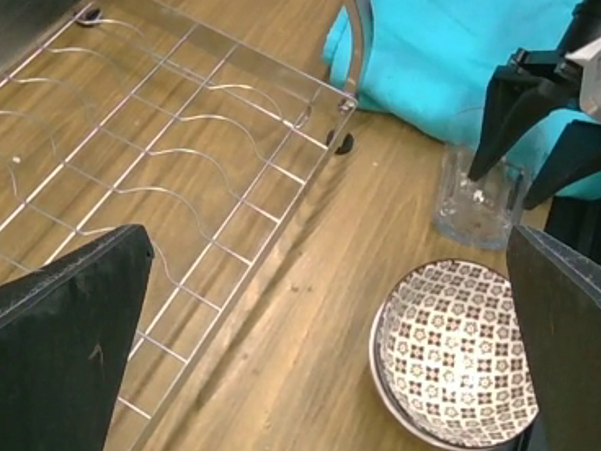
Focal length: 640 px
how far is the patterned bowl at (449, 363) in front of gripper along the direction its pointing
94 millimeters
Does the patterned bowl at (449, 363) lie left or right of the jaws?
right
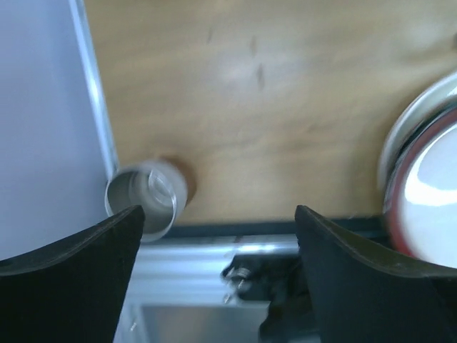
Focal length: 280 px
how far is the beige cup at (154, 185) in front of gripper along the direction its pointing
141 millimeters
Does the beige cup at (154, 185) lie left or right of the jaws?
left
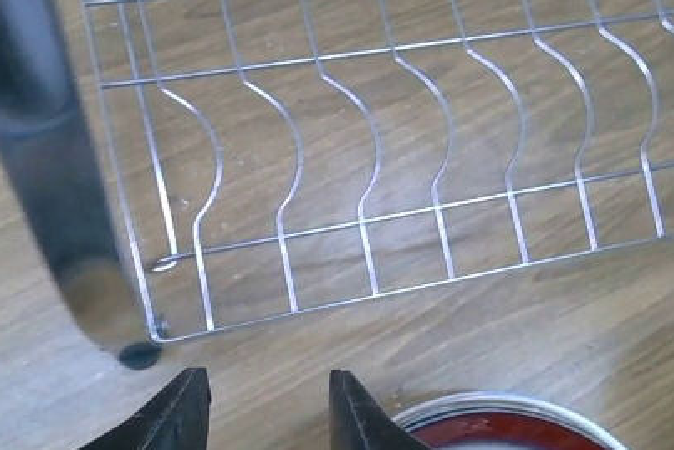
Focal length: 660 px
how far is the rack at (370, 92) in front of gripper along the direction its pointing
240 millimeters
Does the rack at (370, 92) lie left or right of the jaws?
right
